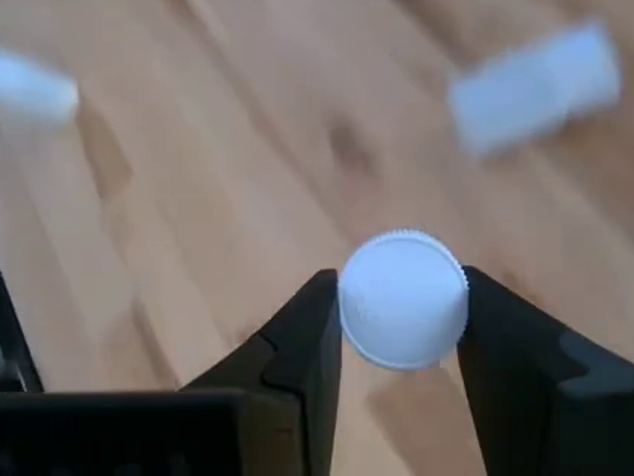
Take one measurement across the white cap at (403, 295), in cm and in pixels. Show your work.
Actual span ≈ 2.7 cm
Opposite edges: (403, 229), (403, 369)
Span in the image = 369 - 229 = 140 px
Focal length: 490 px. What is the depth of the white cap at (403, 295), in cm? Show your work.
Distance from the camera = focal length · actual span / span in the image = 490 · 2.7 / 140 = 9.4 cm
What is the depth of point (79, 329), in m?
0.300
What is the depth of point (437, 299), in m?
0.093
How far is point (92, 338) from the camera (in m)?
0.294
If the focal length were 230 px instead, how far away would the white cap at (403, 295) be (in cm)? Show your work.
Distance from the camera = focal length · actual span / span in the image = 230 · 2.7 / 140 = 4.4 cm
